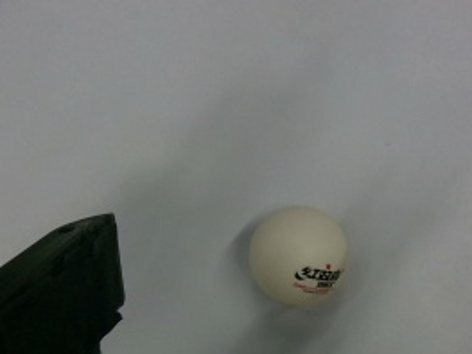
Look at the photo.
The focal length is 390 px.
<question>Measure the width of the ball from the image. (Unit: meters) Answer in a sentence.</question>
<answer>A gripper closing on the ball needs an opening of about 0.038 meters.</answer>
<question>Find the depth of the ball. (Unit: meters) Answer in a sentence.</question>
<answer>The ball lies at roughly 0.141 meters from the camera.</answer>
